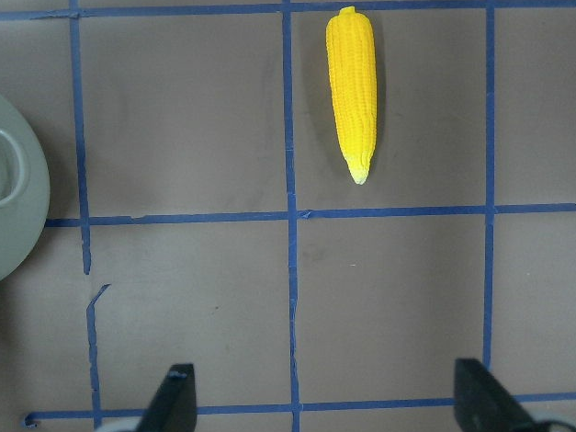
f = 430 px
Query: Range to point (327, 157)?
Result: 49.9 cm.
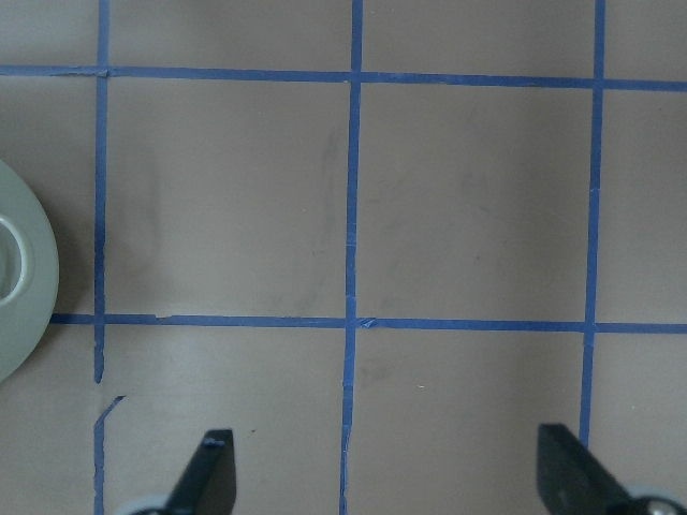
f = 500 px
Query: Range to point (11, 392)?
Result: 48.4 cm.
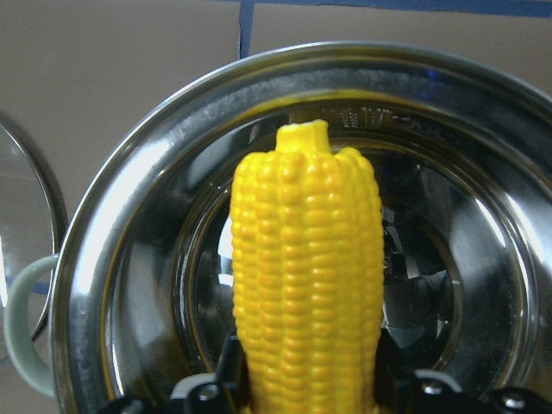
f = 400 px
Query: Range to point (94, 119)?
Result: 30.2 cm.
